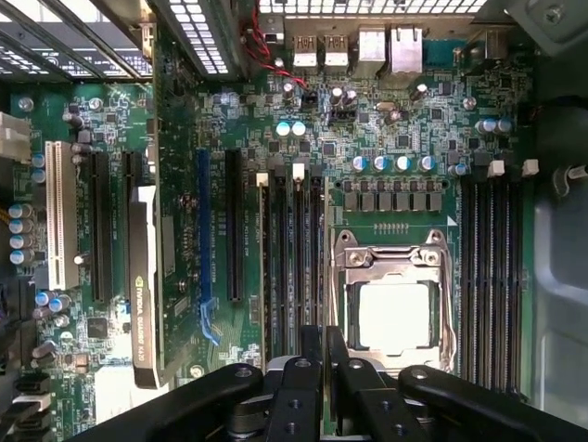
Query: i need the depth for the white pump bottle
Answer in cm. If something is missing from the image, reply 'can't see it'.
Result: can't see it
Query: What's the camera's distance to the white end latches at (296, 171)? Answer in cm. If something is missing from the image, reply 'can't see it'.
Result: 20.7 centimetres
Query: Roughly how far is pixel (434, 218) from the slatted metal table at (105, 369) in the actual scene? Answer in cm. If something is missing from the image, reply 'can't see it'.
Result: can't see it
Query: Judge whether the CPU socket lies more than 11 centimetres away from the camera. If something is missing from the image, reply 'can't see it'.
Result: Yes
